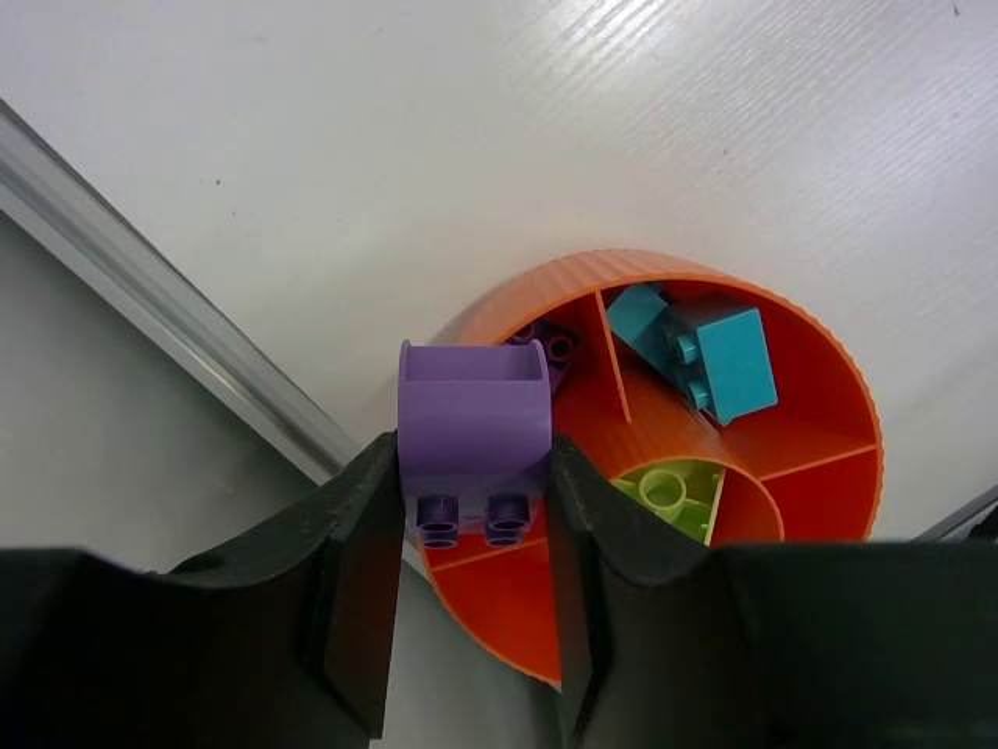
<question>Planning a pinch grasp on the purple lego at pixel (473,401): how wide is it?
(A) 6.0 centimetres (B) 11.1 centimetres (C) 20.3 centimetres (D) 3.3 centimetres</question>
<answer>D</answer>
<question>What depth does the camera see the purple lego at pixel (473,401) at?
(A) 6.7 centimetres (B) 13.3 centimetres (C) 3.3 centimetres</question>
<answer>B</answer>
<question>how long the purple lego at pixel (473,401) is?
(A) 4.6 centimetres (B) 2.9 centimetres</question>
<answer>A</answer>
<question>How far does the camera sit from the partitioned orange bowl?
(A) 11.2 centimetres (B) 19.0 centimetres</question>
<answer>B</answer>
